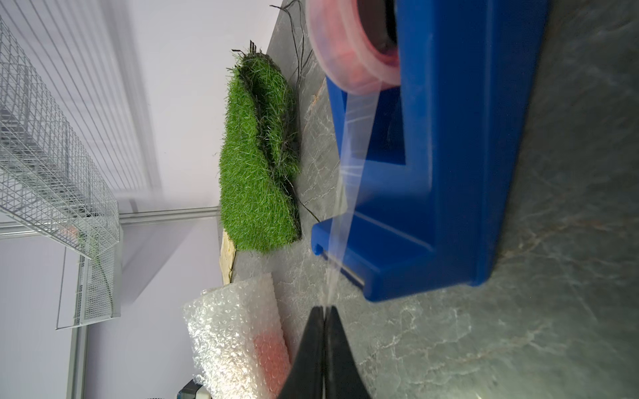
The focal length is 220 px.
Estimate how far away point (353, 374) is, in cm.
6.1
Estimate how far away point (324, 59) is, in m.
0.079
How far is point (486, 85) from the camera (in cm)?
6.8
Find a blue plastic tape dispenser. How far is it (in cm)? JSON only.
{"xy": [449, 173], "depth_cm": 7.1}
